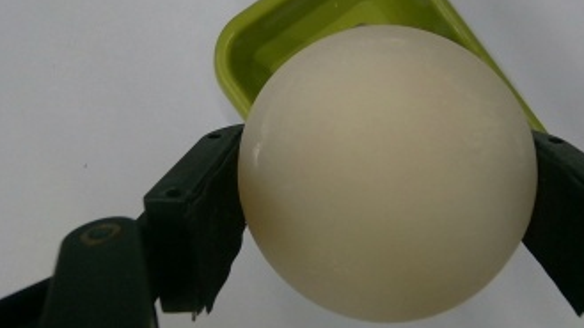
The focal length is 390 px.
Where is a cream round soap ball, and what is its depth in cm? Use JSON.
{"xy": [389, 164], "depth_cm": 7.6}
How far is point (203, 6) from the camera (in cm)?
18.7
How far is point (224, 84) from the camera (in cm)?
15.0
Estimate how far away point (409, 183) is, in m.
0.08
